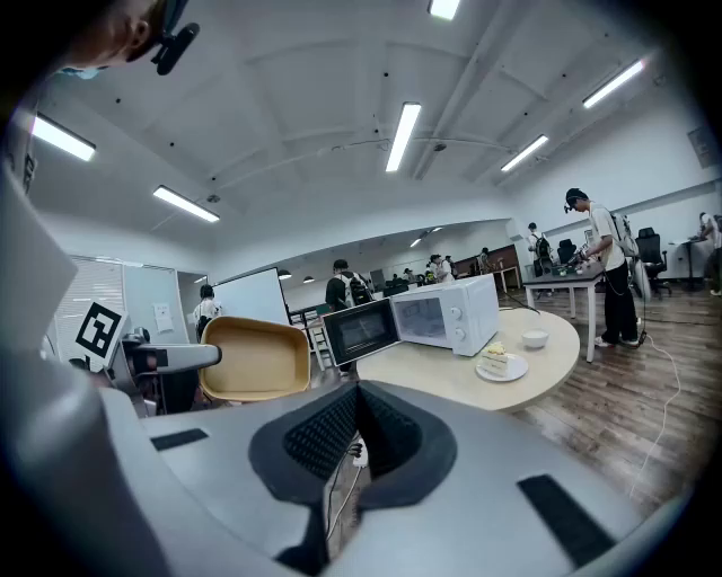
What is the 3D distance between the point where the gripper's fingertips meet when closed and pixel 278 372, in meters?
0.207

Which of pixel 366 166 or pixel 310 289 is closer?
pixel 366 166

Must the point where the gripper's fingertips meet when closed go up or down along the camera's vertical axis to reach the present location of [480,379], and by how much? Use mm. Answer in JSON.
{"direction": "down", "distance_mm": 183}

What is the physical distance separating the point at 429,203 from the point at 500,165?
204.5 cm

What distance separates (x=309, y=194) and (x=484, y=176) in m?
4.276

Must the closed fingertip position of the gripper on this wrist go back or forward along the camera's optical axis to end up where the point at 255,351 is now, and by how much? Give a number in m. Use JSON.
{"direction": "forward", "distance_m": 0.125}

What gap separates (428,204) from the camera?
11.224 ft

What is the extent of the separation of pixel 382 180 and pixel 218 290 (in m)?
3.750

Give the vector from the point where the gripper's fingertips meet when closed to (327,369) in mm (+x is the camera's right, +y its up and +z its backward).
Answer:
(-552, -1197, -2528)

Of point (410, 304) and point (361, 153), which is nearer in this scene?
point (410, 304)

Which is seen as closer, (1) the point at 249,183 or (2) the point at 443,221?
(1) the point at 249,183

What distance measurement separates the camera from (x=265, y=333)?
24.9cm

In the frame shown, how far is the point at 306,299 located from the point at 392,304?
428.3 cm

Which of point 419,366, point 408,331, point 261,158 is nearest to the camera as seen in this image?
point 419,366

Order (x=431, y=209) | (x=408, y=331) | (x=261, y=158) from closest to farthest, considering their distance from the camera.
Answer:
(x=408, y=331)
(x=261, y=158)
(x=431, y=209)

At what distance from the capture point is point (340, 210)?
128.83 inches

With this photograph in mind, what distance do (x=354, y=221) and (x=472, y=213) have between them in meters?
2.862

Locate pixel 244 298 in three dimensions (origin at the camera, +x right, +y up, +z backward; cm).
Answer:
(-169.6, -7.2, -217.7)

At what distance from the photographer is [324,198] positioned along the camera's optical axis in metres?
3.229

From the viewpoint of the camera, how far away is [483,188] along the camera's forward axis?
11.411ft

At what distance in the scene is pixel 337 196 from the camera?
10.662 feet

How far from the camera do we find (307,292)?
473.7cm

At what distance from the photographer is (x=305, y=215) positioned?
10.567 ft

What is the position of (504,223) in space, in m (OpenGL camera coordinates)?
(4.128, 2.008, -3.864)

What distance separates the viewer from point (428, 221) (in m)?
3.437

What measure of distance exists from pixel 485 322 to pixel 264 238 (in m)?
3.839

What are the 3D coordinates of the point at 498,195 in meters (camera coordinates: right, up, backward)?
(3.679, 2.641, -3.498)
